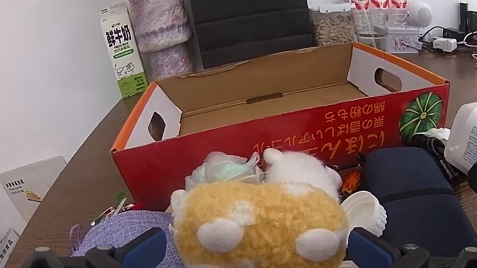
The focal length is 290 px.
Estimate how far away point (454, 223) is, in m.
0.155
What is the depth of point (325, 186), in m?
0.189
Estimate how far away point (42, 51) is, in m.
0.638
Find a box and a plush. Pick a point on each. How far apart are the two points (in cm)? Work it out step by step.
Box: pixel (173, 116), depth ≈ 40.1 cm
Plush: pixel (284, 232), depth ≈ 14.6 cm
Difference in the image plane ≈ 16.8 cm
Depth difference = 40.1 − 14.6 = 25.5 cm
Distance = √(difference in the image plane² + depth difference²) = √(16.8² + 25.5²) = 30.5 cm
